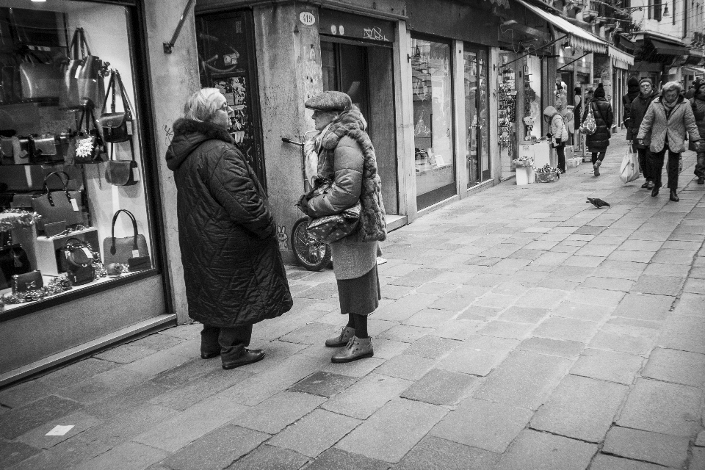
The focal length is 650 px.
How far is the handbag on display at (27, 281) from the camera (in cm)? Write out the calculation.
Edge pixels: (11, 285), (42, 278)
True size ≈ 23.1 cm
Size in the image = √((42 - 11)² + (285 - 278)²) = 32 px
Distance = focal length · true size / size in the image = 650 · 23.1 / 32 = 469.2 cm
